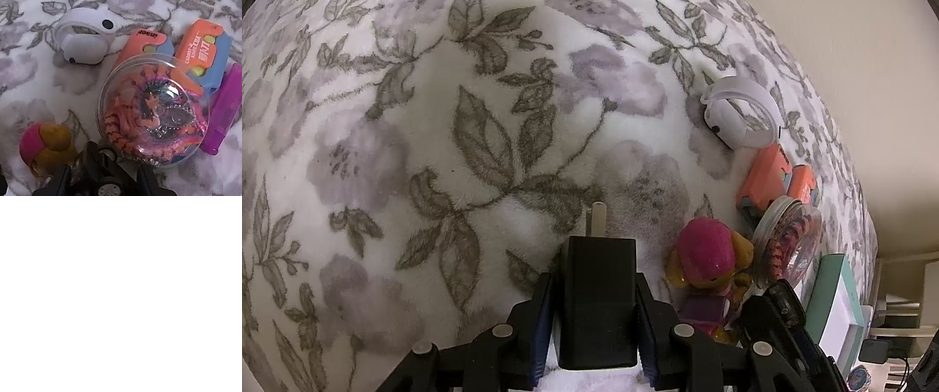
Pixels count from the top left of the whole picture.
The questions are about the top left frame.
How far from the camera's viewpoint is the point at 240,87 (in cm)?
16.5

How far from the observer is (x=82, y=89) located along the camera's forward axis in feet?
0.641

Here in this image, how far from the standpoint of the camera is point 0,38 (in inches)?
10.21

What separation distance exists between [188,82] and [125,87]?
38 millimetres

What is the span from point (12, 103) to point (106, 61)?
0.096 metres

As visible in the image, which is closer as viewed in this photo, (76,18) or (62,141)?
(62,141)

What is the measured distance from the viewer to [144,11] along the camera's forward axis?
0.775ft

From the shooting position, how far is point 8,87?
0.212 meters

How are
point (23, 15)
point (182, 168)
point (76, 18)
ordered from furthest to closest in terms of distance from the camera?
point (23, 15)
point (76, 18)
point (182, 168)

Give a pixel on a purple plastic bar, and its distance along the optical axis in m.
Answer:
(229, 104), 0.159 m

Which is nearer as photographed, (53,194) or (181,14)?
(53,194)

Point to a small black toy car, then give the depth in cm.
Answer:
[109, 194], 9.6 cm

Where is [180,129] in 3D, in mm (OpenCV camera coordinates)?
(34, 18, 128)

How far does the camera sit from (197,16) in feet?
0.724

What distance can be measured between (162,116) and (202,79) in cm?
5.6

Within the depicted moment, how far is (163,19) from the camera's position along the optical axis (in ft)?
0.739

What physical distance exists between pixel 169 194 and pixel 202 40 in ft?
0.435

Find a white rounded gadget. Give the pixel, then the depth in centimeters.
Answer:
(86,36), 21.1 centimeters

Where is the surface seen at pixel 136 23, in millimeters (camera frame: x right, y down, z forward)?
(17, -76, 228)

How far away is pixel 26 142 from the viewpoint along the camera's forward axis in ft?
0.451
